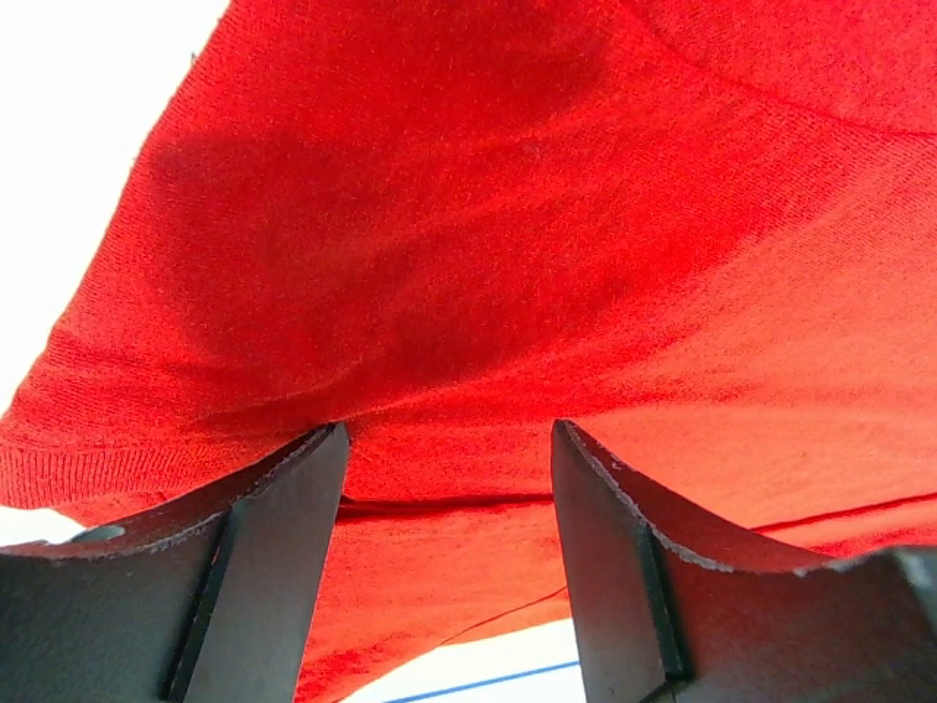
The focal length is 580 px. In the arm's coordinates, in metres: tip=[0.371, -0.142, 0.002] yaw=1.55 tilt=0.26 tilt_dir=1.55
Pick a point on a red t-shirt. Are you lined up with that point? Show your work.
Red t-shirt: at (447, 227)
Where the gripper would land: (440, 411)
Error right in the picture ≈ 0.004 m
Error up in the picture ≈ 0.056 m
Picture right, in the arm's axes = (cos(yaw), sin(yaw)) = (cos(1.55), sin(1.55)) = (0.021, 1.000)
Picture up, in the arm's axes = (-sin(yaw), cos(yaw)) = (-1.000, 0.021)
Move = error right * picture right + error up * picture up = 0.004 * (0.021, 1.000) + 0.056 * (-1.000, 0.021) = (-0.056, 0.005) m
New position = tip + move = (0.371, -0.142) + (-0.056, 0.005) = (0.315, -0.137) m
Length of the move = sqrt((-0.056)^2 + 0.005^2) = 0.056 m
Lined up (within 0.02 m)? 0.056 >= 0.02, so no
